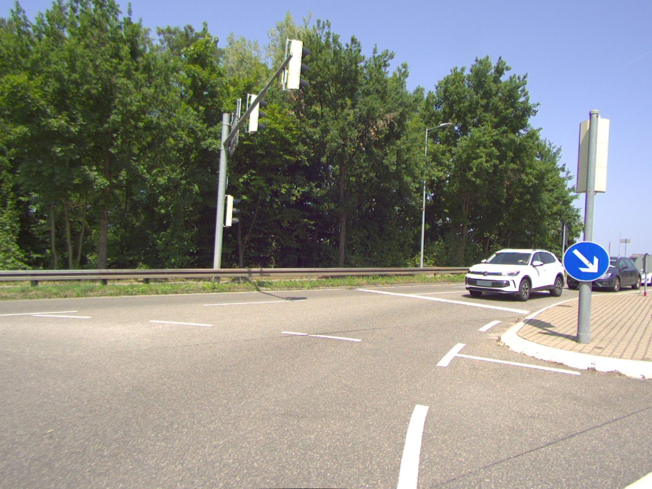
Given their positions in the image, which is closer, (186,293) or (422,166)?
(186,293)

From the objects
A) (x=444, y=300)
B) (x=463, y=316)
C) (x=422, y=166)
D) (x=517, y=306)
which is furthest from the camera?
(x=422, y=166)

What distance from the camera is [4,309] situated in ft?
29.2

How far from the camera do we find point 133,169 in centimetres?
1569

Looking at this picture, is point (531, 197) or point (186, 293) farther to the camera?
point (531, 197)

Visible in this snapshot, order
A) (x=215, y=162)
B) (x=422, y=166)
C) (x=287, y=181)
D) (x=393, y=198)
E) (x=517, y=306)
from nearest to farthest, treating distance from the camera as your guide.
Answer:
(x=517, y=306), (x=215, y=162), (x=287, y=181), (x=422, y=166), (x=393, y=198)

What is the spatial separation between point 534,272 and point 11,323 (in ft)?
47.5

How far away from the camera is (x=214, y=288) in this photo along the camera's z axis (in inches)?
561

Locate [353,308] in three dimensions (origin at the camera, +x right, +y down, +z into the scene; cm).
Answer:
(65, 150, 979)

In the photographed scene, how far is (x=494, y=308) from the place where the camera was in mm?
10327

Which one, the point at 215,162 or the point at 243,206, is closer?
the point at 215,162

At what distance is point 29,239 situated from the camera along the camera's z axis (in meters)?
26.5

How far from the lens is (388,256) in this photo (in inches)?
964

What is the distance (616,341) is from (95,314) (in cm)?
947

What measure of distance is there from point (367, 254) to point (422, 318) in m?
15.9

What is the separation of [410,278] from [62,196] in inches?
617

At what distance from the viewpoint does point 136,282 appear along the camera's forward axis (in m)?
13.5

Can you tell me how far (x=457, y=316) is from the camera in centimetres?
889

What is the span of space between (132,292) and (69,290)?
5.97ft

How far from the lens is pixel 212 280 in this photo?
47.5 ft

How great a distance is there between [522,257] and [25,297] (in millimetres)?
15853

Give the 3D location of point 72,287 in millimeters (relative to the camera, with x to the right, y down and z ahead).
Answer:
(-8057, 1314, 12383)

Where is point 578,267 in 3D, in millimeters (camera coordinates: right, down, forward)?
(3892, 336, 6386)
